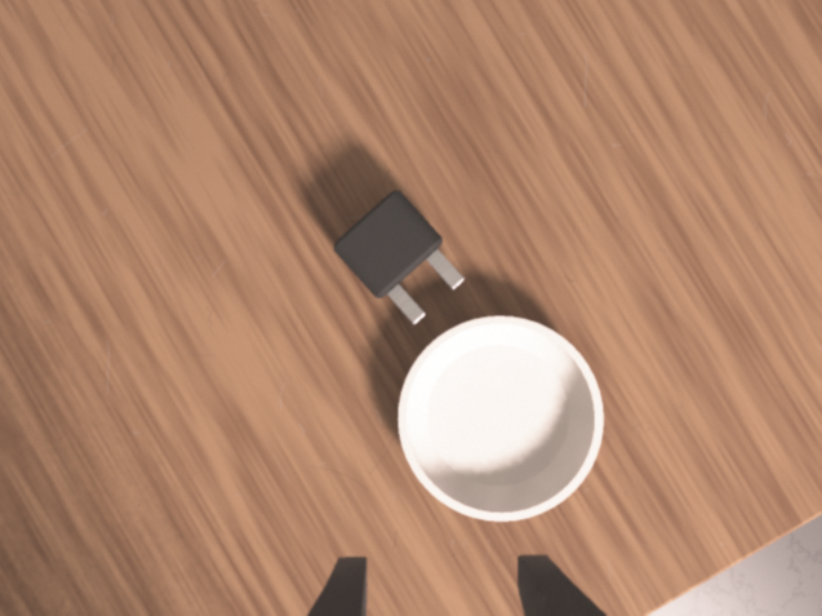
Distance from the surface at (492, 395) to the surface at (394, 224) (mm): 85 mm
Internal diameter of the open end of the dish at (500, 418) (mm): 78 mm
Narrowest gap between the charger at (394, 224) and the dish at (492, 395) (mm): 11 mm
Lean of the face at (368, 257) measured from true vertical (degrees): 89 degrees
